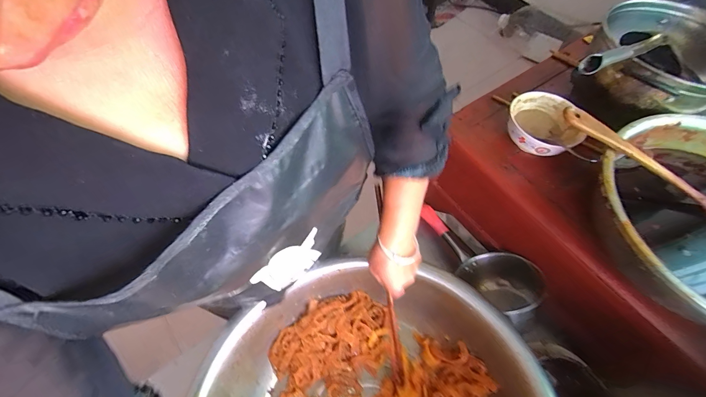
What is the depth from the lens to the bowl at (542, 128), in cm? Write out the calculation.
Edge pixels: (508, 133), (585, 133)
Physical size parallel to the image plane ≈ 14.6 cm
Size in pixels = 585 - 508 = 77 px
Focal length ≈ 320 px
Distance = focal length * physical size / size in pixels = 320 * 14.6 / 77 = 60.7 cm
